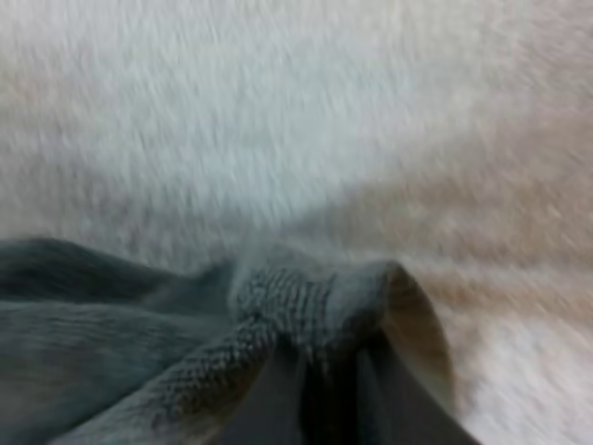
Say how much deeper point 145,120 sits than point 427,220. (in m) Leave out the unit. 0.051
Straight-line distance, point 427,220 to point 498,37? (in m) Leave out the unit. 0.087
What depth would a depth sensor at the camera report for point 416,28? (in m) Leave out the unit. 0.267
In three-dimensional space, how far apart are point 145,120 and point 214,146? (in m) Leave out the unit. 0.047
